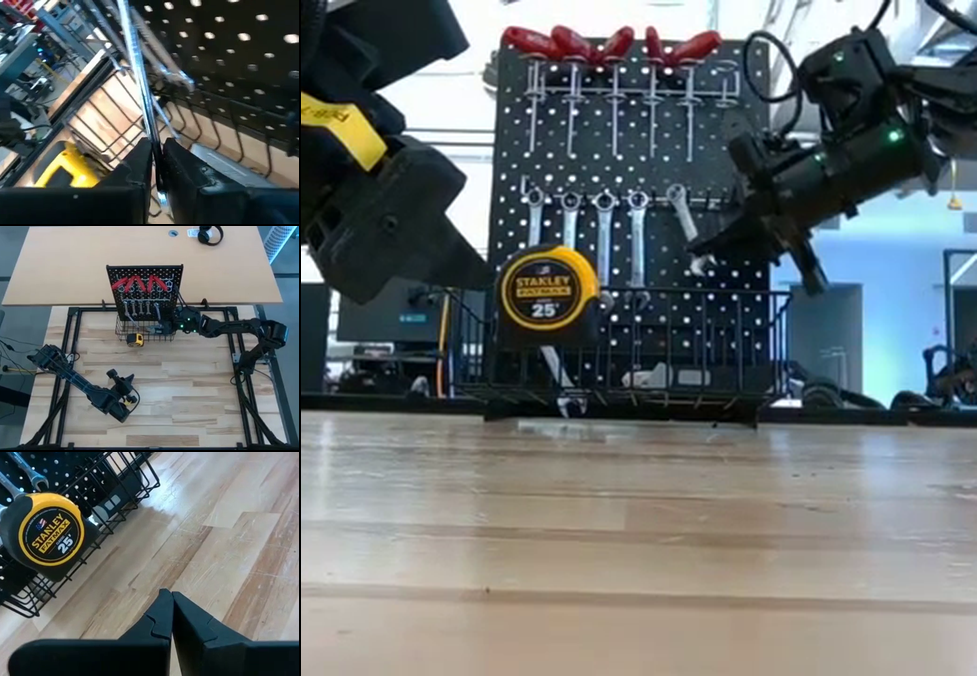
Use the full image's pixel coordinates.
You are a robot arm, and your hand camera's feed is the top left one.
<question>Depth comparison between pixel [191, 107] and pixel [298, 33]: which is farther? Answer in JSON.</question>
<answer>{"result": "pixel [191, 107]"}</answer>
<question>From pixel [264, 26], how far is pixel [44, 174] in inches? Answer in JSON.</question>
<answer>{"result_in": 8.5}</answer>
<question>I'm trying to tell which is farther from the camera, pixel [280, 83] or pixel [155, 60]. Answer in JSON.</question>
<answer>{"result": "pixel [155, 60]"}</answer>
